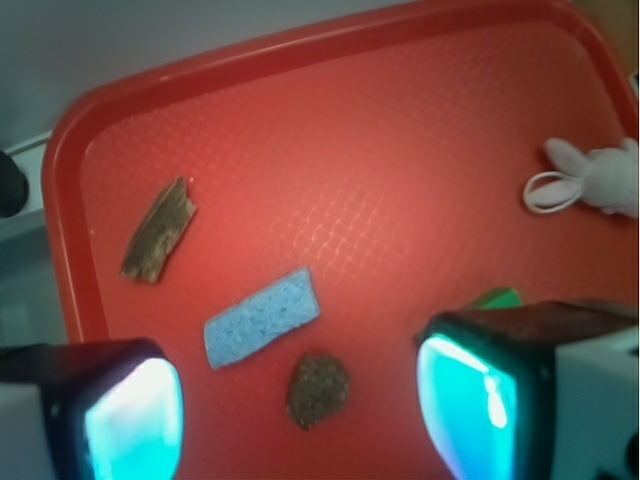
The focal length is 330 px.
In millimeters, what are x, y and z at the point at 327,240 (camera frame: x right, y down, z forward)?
(14, -3, 204)

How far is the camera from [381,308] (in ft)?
0.653

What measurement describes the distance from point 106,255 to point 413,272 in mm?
193

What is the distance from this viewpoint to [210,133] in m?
0.213

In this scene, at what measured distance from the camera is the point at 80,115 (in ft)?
0.676

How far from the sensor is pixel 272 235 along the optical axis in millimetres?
205

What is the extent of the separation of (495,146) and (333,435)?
208mm

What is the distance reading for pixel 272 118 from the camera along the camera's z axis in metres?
0.214

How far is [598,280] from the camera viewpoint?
0.649 ft

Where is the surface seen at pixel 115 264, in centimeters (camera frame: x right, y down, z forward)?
(-11.9, 1.2, 20.5)

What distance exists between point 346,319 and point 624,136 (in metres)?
0.236

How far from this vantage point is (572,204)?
204 millimetres

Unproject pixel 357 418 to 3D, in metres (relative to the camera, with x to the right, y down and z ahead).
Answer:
(0.032, 0.103, 0.192)

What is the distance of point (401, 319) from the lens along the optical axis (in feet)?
0.650

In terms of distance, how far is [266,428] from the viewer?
7.58 inches

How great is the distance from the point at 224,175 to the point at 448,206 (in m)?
0.143

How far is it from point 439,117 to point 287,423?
214mm

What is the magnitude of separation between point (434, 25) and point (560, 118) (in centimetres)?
10.7
